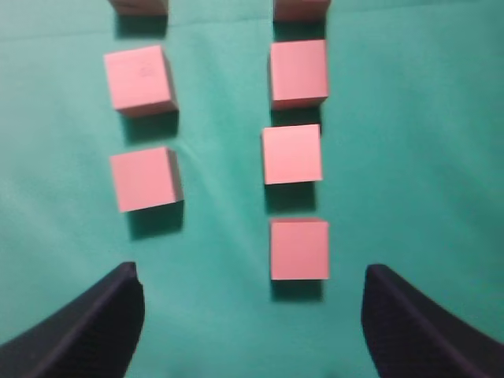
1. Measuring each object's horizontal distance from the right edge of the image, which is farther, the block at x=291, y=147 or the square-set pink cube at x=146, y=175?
the square-set pink cube
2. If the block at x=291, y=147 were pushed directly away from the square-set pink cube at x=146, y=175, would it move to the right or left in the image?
right
